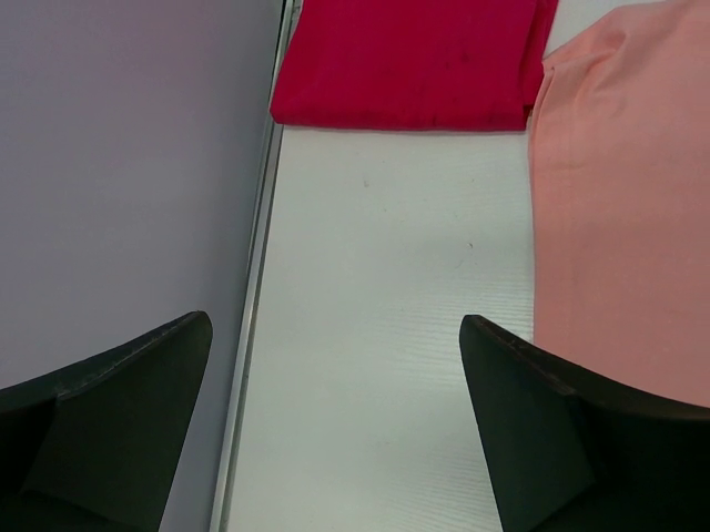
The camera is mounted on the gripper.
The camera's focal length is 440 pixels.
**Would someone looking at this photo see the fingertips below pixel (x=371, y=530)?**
No.

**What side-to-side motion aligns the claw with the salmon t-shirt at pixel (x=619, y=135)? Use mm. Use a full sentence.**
The lateral shift required before the jaws line up with the salmon t-shirt at pixel (x=619, y=135) is 198 millimetres to the right.

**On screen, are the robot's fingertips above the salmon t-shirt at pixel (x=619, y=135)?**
No.

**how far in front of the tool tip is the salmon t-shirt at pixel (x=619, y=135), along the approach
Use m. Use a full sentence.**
The axial distance from the jaws to the salmon t-shirt at pixel (x=619, y=135) is 0.192 metres.

